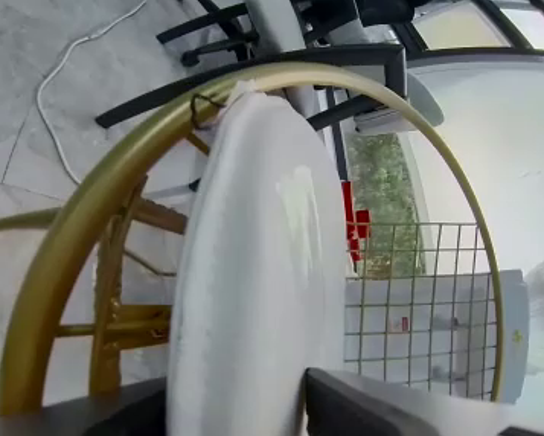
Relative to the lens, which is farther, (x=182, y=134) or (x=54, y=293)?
(x=182, y=134)

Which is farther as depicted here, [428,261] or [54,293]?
[428,261]

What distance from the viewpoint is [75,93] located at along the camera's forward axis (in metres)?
0.41

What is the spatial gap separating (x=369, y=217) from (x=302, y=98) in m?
0.29

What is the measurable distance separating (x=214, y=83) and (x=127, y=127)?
604 millimetres

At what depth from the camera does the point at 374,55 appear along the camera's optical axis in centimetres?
33.6

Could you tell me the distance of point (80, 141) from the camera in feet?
1.35

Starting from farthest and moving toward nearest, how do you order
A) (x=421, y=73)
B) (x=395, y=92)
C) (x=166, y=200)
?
(x=421, y=73)
(x=166, y=200)
(x=395, y=92)

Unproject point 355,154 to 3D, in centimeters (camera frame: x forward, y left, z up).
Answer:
(134.2, -49.6, 38.3)

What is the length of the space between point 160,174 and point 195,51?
1.704 ft

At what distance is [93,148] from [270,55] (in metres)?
0.42

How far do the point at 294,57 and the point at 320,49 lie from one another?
4.4 centimetres

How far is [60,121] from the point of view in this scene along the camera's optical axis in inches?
14.62

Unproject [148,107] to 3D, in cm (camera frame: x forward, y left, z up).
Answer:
(43.1, 25.1, 23.9)

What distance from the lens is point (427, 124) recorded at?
221mm

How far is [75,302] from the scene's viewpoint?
0.35m

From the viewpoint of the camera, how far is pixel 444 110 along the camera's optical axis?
3.787 ft

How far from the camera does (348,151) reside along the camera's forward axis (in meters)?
1.37

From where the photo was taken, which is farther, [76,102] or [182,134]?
[76,102]

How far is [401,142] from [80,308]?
1.54m

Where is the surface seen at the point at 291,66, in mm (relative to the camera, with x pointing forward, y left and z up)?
(113, -11, 80)

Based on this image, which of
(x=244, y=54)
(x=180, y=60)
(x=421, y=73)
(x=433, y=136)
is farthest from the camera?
(x=421, y=73)

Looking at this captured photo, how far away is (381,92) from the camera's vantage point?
177mm
